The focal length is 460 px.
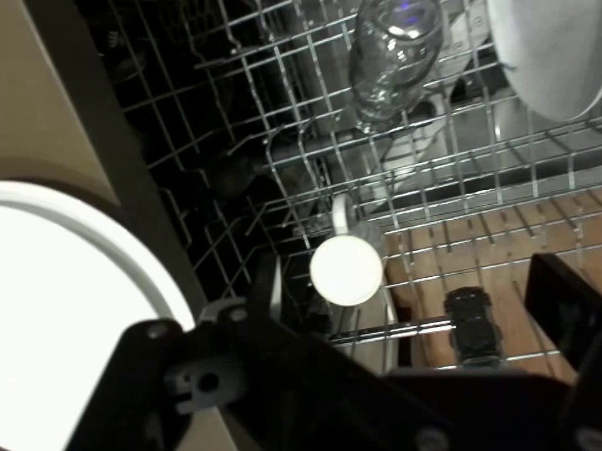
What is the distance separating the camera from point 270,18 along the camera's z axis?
508 mm

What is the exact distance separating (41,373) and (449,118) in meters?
0.460

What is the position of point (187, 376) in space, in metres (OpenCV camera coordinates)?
(-0.027, 0.036, 0.111)

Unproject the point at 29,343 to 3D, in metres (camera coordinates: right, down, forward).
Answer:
(-0.187, 0.082, 0.325)

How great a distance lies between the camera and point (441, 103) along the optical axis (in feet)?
1.731

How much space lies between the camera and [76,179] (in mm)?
270

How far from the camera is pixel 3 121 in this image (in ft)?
0.877

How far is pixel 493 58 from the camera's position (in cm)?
50.6

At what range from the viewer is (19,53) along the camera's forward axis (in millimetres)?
247

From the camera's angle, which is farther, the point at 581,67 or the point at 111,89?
the point at 581,67

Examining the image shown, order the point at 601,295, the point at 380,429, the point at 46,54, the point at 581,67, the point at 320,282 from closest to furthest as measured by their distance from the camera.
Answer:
the point at 380,429 → the point at 601,295 → the point at 46,54 → the point at 581,67 → the point at 320,282

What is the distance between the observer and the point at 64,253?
277 mm

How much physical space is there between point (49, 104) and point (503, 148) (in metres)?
0.467

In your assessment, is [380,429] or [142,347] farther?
[142,347]

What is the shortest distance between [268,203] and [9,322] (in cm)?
32.0

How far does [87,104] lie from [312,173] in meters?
0.327

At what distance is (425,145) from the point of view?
0.567 meters

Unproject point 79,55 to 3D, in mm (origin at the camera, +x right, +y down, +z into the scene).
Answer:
(-119, -92, 253)

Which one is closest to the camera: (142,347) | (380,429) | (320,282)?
(380,429)

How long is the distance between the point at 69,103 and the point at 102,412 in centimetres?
21.2

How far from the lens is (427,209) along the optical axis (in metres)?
0.580

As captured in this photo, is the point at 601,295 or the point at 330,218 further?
the point at 330,218

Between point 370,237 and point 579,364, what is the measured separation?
1.306 ft
